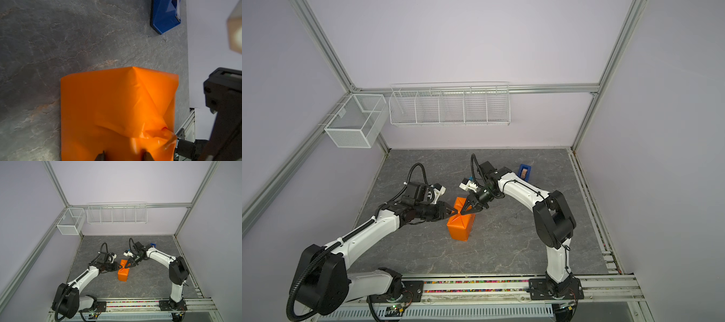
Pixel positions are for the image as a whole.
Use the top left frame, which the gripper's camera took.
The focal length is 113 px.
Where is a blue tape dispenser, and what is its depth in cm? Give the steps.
Location: (165, 14)
Edges: (150, 15), (179, 16)
Apparent size = sqrt((179 - 150)^2 + (16 - 15)^2) = 29 px
Real size ≈ 7.5 cm
Distance from the camera = focal length * real size / apparent size = 113 * 7.5 / 29 = 29.2 cm
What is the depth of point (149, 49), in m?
0.326
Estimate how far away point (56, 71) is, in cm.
16.2
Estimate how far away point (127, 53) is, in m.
0.263
